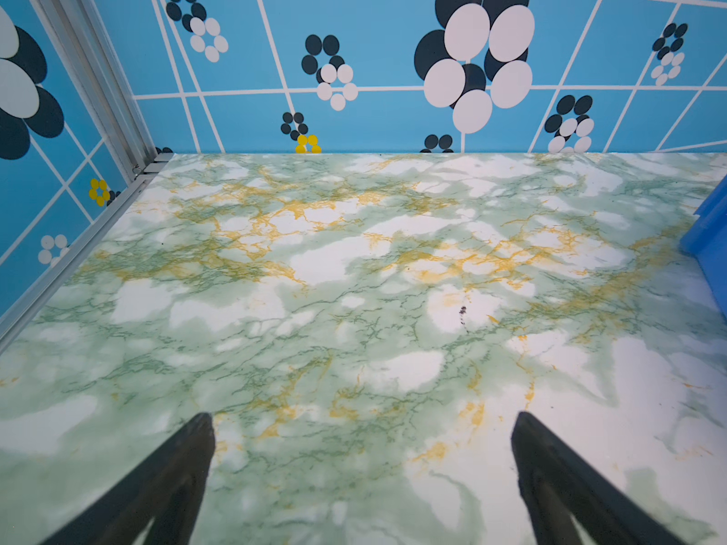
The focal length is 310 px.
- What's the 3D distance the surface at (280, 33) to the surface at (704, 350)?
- Around 482mm, point to point.
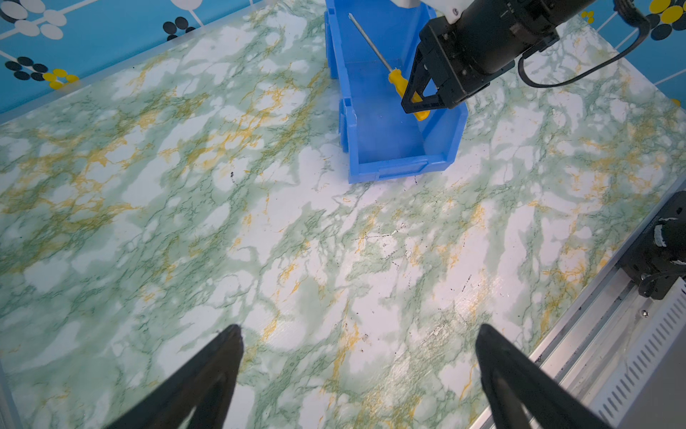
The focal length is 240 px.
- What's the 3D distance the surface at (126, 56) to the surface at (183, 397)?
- Around 573mm, point to point.
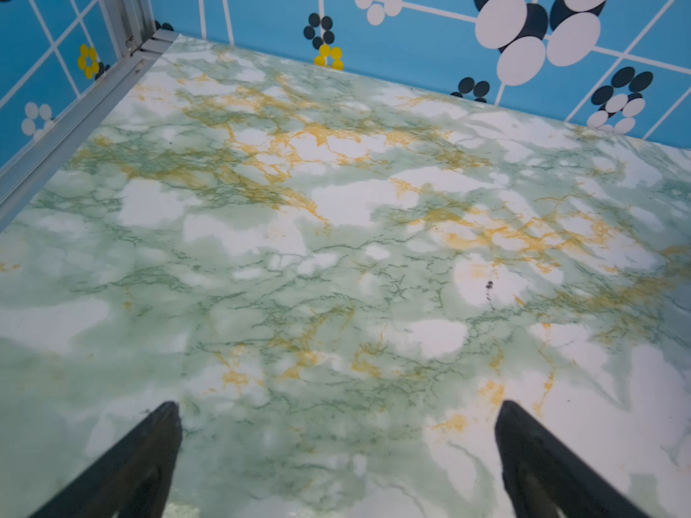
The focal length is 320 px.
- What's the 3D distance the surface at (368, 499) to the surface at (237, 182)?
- Around 209mm, point to point.
